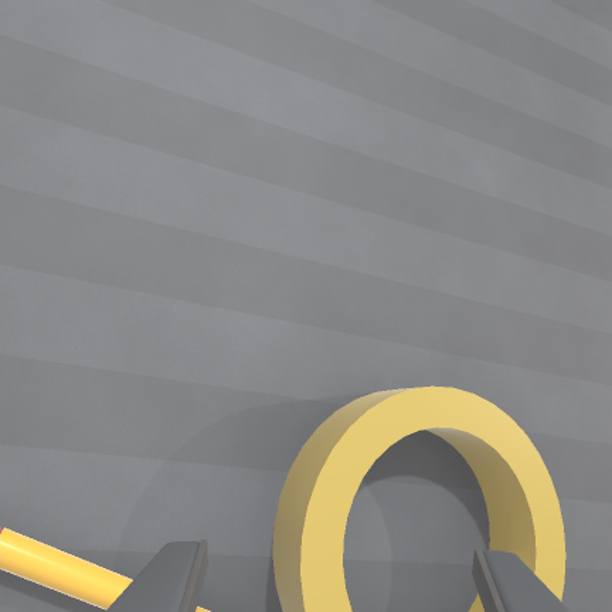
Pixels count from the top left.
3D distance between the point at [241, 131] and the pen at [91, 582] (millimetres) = 156
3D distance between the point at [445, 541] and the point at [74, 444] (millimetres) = 137
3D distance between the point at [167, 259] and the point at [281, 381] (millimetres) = 58
